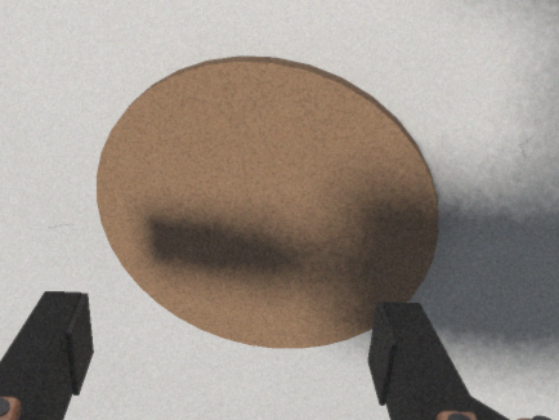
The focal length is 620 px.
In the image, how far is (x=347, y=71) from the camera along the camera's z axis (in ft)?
0.516

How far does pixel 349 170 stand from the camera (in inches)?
6.62

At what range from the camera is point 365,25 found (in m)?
0.150

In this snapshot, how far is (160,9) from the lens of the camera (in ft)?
0.510

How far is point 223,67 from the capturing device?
0.157 m

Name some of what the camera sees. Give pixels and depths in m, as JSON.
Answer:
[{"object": "coaster", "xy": [267, 201], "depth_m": 0.178}]

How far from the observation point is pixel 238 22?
15.4 centimetres
